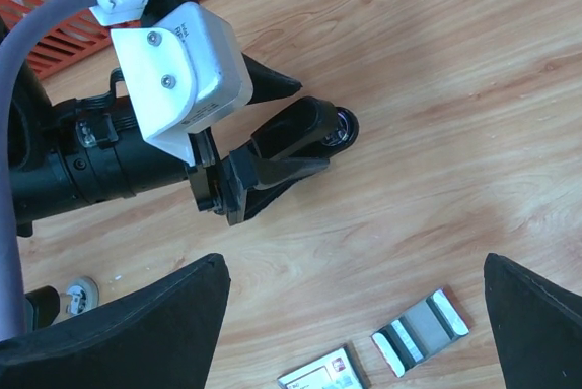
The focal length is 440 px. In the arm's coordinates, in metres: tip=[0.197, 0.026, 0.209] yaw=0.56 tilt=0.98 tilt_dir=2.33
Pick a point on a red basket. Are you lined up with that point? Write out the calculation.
Red basket: at (74, 43)
Spot straight below the gripper: (432, 252)
Offset right in the picture ~ -0.334 m
Offset up in the picture ~ 0.203 m
Picture right, in the arm's axes = (cos(yaw), sin(yaw)) = (cos(0.56), sin(0.56)) = (0.847, 0.531)
Picture up, in the arm's axes = (-sin(yaw), cos(yaw)) = (-0.531, 0.847)
Move = offset right * picture right + offset up * picture up = -0.334 * (0.847, 0.531) + 0.203 * (-0.531, 0.847) = (-0.391, -0.005) m
New position = tip + move = (0.197, 0.026) + (-0.391, -0.005) = (-0.194, 0.021) m
Distance to move = sqrt((-0.391)**2 + (-0.005)**2) = 0.391 m
Lined up (within 0.02 m)? 0.391 >= 0.02, so no
